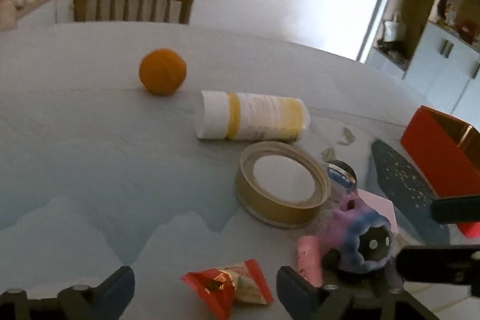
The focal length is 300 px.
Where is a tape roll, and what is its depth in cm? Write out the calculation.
Pixel: (274, 192)
Endpoints: (239, 163), (320, 207)
Apparent size = √((320 − 239)² + (207 − 163)²) = 92 px
Physical size ≈ 7.1 cm
Depth = focal length × physical size / apparent size = 300 × 7.1 / 92 = 23.2 cm
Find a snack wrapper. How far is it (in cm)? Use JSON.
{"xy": [220, 288], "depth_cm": 15.6}
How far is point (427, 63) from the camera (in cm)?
180.5
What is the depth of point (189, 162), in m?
0.257
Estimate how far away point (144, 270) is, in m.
0.183
